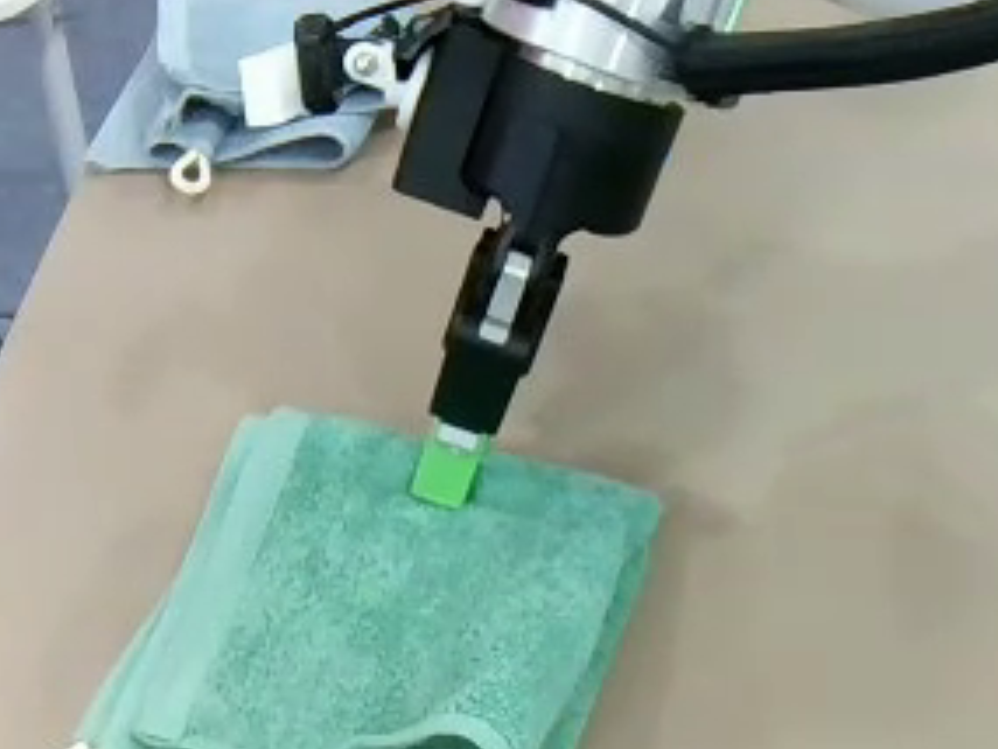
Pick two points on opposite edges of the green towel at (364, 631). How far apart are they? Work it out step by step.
Physical size ≈ 17.3 cm
Opposite edges: (177, 581), (596, 695)
Apparent size = √((596 - 177)² + (695 - 581)²) = 434 px
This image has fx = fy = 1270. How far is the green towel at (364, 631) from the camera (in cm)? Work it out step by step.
Depth = focal length · physical size / apparent size = 1270 · 17.3 / 434 = 50.6 cm
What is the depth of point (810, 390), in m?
0.582
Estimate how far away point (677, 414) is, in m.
0.566
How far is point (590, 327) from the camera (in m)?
0.603
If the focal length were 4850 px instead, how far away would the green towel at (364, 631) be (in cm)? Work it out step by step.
Depth = focal length · physical size / apparent size = 4850 · 17.3 / 434 = 193.3 cm
